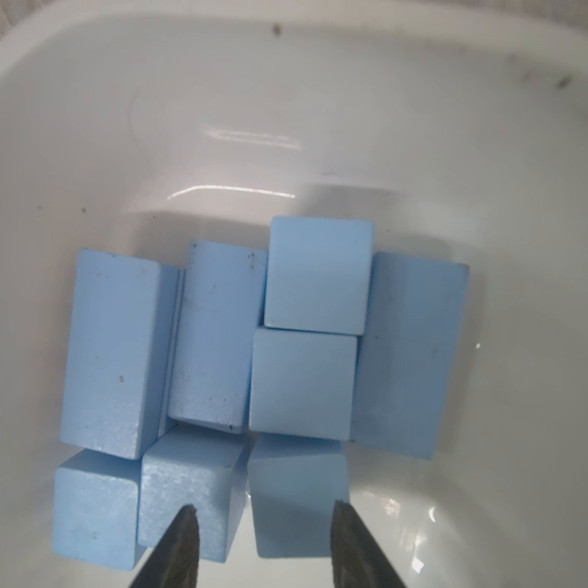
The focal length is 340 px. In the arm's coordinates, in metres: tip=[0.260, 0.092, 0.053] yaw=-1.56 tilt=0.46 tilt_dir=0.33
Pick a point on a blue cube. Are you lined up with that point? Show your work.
Blue cube: at (299, 491)
Going straight down, the gripper lands at: (272, 498)
Gap right in the image ≈ 0.008 m
Gap up in the image ≈ 0.002 m
Image right, in the arm's axes = (cos(yaw), sin(yaw)) = (cos(-1.56), sin(-1.56)) = (0.011, -1.000)
Image up, in the arm's axes = (-sin(yaw), cos(yaw)) = (1.000, 0.011)
Move = gap right × image right + gap up × image up = 0.008 × (0.011, -1.000) + 0.002 × (1.000, 0.011) = (0.002, -0.008) m
New position = tip + move = (0.260, 0.092) + (0.002, -0.008) = (0.262, 0.084) m
Length of the move = √(0.002² + (-0.008)²) = 0.008 m
Lined up (within 0.02 m)? 0.008 < 0.02, so yes
